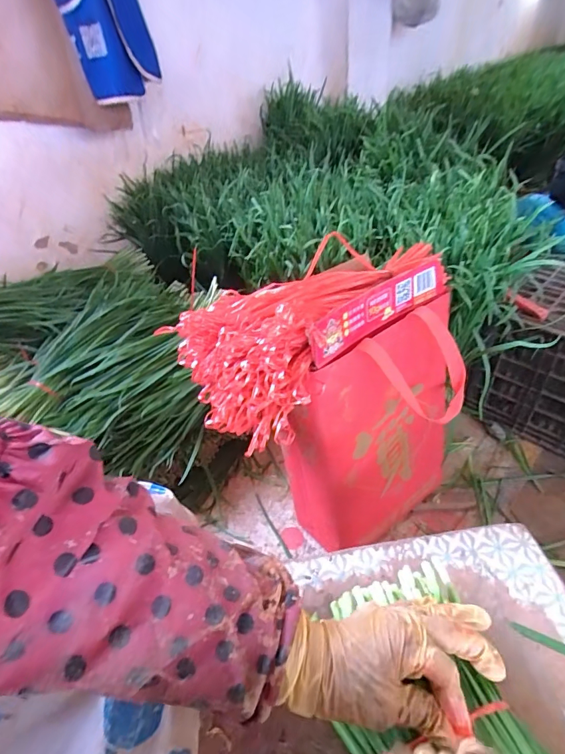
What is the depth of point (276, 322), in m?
0.524
